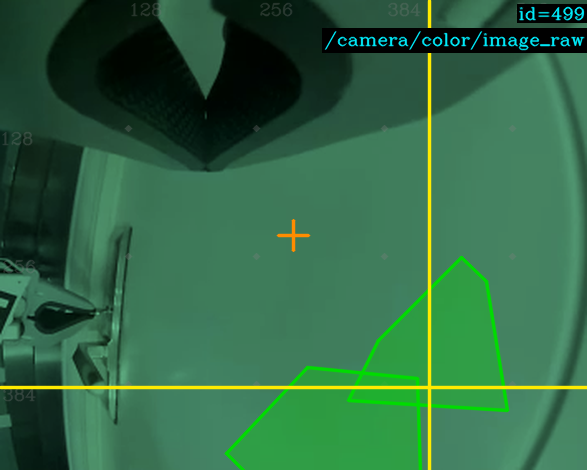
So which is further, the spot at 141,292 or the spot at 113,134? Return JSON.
{"value": "spot at 141,292"}
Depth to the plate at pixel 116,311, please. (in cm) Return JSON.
{"value_cm": 29.5}
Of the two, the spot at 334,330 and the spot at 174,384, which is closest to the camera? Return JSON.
{"value": "spot at 334,330"}
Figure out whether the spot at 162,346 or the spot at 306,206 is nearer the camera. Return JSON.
{"value": "spot at 306,206"}
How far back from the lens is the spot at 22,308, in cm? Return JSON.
{"value_cm": 16.6}
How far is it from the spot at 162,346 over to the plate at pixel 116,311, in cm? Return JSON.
{"value_cm": 13.9}
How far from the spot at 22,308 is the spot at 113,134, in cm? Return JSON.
{"value_cm": 28.9}
